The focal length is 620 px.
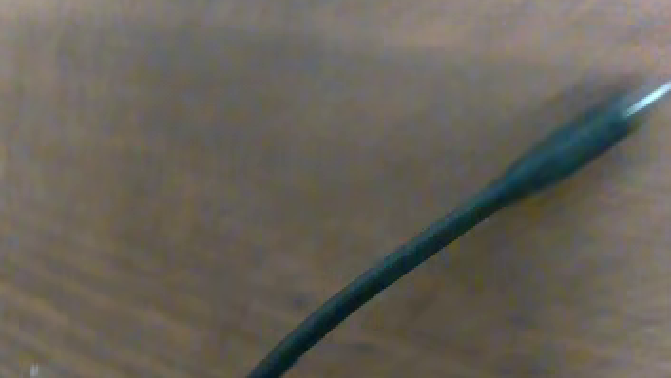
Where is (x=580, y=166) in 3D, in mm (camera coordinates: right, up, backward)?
(49, 4, -133)

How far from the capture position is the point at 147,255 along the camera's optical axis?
0.16m

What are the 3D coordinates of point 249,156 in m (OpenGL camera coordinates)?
(-0.022, 0.008, -0.159)

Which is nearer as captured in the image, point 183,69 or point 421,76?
point 421,76

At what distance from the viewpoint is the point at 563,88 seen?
0.14 metres

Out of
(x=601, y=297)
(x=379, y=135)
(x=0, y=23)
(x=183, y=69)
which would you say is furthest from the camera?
(x=0, y=23)

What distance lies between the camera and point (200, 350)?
14.9 cm

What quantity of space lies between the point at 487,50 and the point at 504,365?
0.07 m

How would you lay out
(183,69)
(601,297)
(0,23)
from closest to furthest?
(601,297) → (183,69) → (0,23)

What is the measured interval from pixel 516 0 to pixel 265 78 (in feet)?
0.20

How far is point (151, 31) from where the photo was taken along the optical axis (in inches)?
7.15

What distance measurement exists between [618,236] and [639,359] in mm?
24

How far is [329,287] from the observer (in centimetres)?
14.3

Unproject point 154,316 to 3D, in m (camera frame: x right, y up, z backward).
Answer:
(-0.047, -0.033, -0.155)

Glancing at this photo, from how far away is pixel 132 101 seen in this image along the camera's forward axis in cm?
17.7

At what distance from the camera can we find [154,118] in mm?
173

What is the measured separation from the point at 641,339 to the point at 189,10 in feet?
0.46

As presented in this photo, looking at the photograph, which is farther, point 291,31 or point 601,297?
point 291,31

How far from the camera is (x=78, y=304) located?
0.16 metres

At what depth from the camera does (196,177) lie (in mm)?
163

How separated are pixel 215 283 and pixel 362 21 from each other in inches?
2.95

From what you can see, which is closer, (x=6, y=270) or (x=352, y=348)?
(x=352, y=348)

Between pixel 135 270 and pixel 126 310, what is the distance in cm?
1.1
